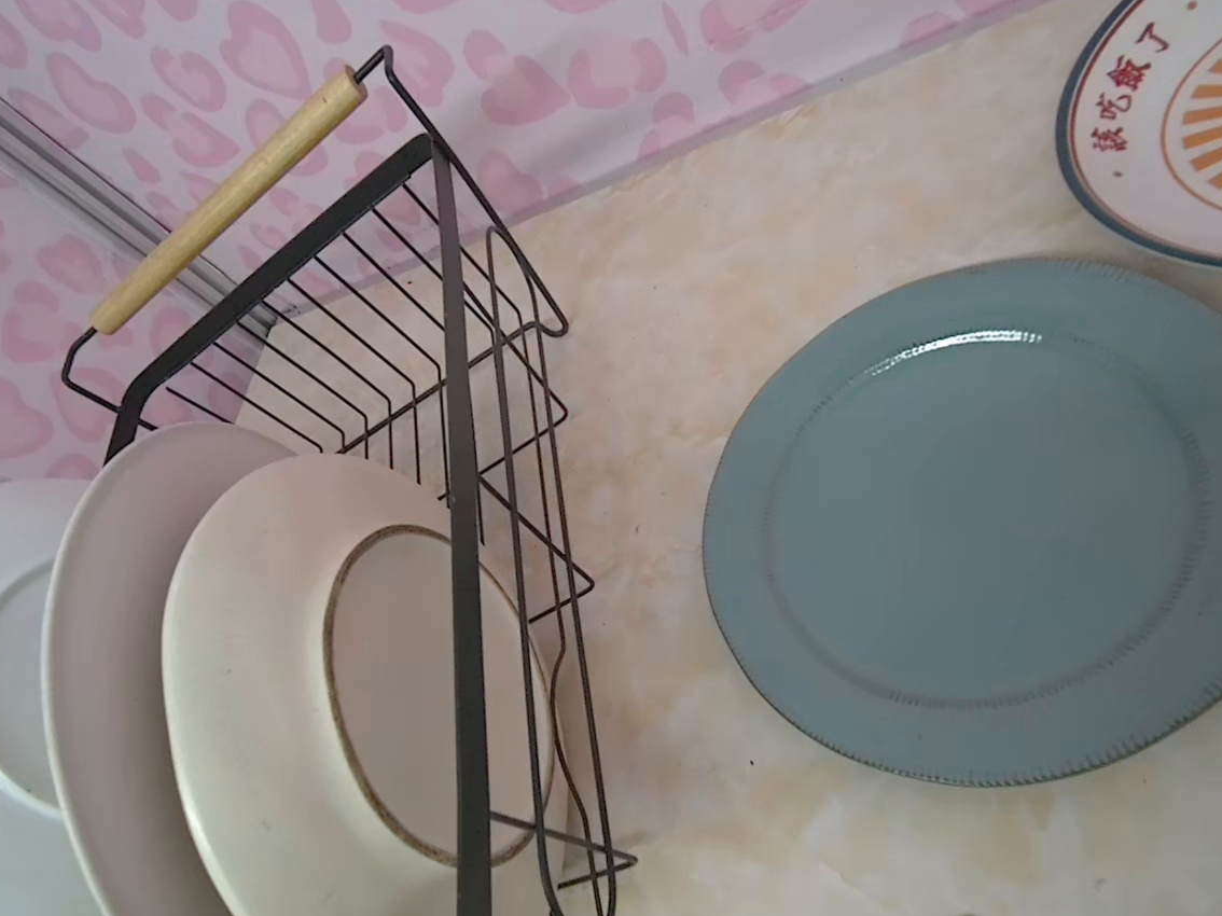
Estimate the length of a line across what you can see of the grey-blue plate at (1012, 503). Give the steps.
Physical size ~ 21.6 cm
Opposite edges: (1011, 262), (1011, 782)
Apparent size = 782 - 262 = 520 px
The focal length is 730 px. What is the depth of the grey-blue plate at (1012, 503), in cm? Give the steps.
Distance = focal length * physical size / apparent size = 730 * 21.6 / 520 = 30.3 cm
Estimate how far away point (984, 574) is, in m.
0.299
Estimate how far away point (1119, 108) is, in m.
0.339
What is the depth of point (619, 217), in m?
0.543
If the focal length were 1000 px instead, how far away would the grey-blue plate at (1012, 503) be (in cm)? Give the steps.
Distance = focal length * physical size / apparent size = 1000 * 21.6 / 520 = 41.5 cm
